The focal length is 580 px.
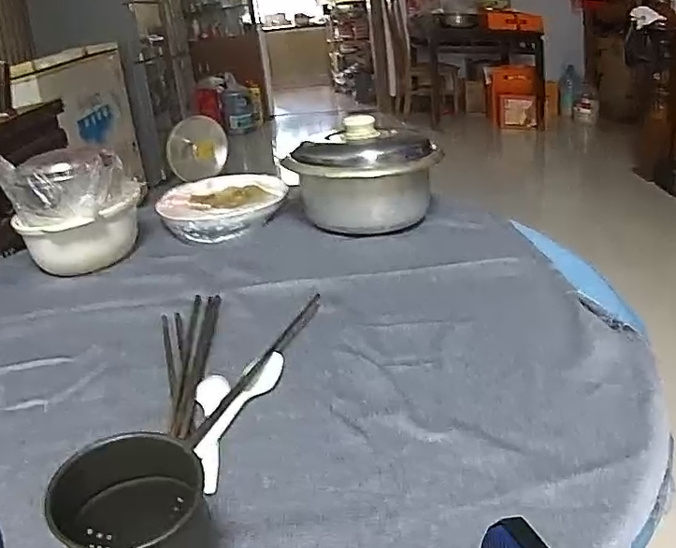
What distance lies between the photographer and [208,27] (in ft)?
14.632

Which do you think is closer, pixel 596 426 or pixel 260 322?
pixel 596 426

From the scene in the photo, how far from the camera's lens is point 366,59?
494.4 centimetres

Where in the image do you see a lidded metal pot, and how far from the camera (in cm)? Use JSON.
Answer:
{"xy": [364, 191], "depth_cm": 72.0}

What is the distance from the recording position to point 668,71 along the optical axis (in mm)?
2708

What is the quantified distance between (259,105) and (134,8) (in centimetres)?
189.1

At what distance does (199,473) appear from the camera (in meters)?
0.250

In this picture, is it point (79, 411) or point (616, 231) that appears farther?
point (616, 231)

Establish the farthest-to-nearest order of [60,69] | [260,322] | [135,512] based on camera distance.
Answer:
[60,69] > [260,322] > [135,512]

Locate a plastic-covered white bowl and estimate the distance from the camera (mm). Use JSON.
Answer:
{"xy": [79, 238], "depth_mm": 676}

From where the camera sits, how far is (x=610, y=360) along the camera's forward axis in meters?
0.479

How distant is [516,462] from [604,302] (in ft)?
0.879

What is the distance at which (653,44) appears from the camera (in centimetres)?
263.4

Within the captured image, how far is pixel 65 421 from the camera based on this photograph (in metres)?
0.434

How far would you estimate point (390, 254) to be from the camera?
0.703 m

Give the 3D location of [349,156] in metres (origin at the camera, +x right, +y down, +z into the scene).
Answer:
(0.017, -0.150, 0.726)

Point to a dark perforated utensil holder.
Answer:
[139, 537]

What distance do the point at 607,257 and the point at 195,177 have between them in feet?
6.469

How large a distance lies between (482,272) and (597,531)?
364 millimetres

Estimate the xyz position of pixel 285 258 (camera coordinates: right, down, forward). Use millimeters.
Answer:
(-64, -19, 705)
